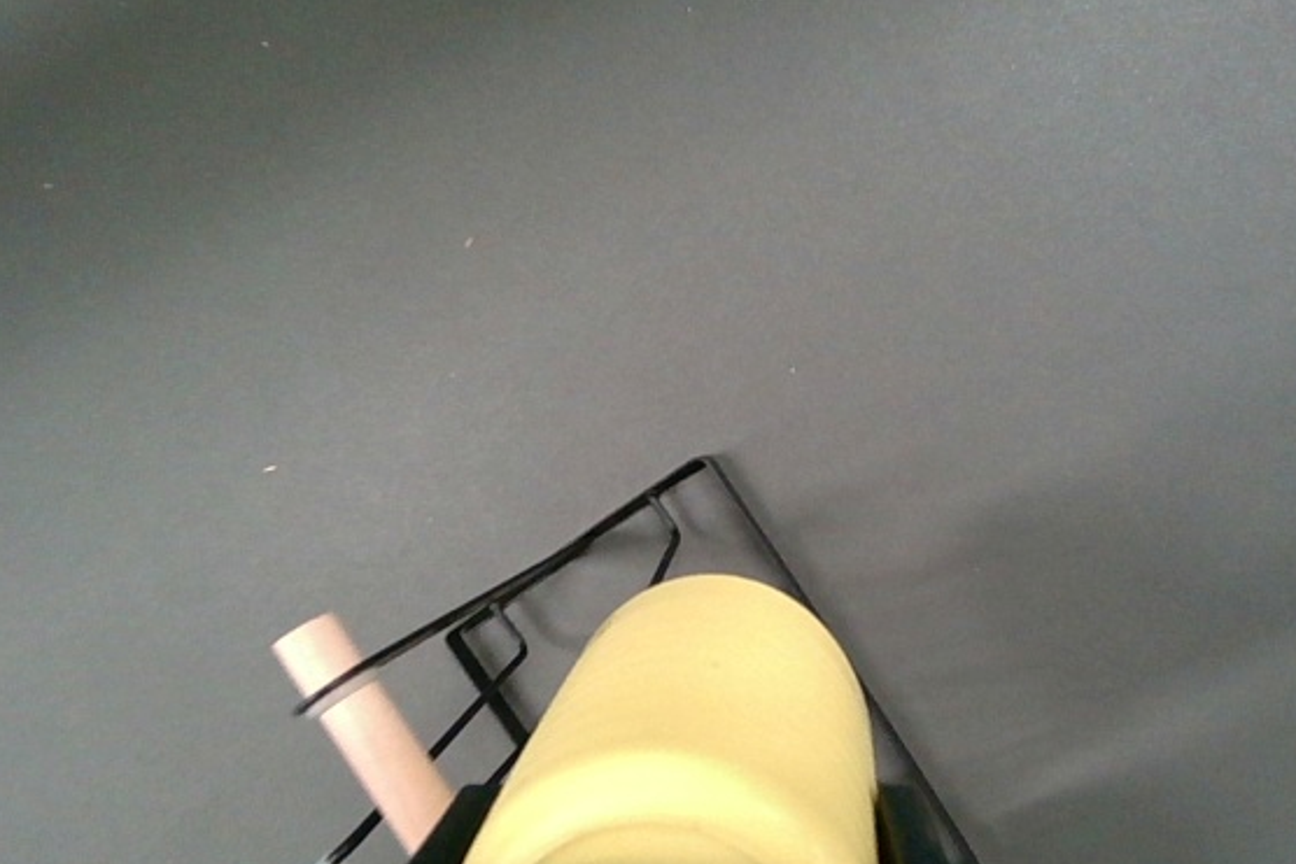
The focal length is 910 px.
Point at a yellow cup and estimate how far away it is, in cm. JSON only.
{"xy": [679, 823], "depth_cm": 11.7}
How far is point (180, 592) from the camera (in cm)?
38.6
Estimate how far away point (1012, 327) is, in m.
0.33
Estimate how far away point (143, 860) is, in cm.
40.6
